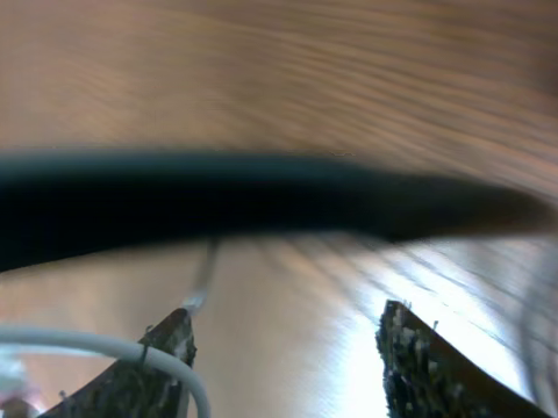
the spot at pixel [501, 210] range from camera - 161 mm
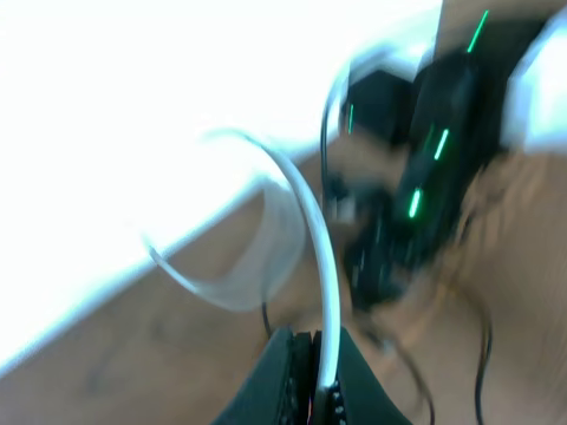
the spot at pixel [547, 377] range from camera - 415 mm
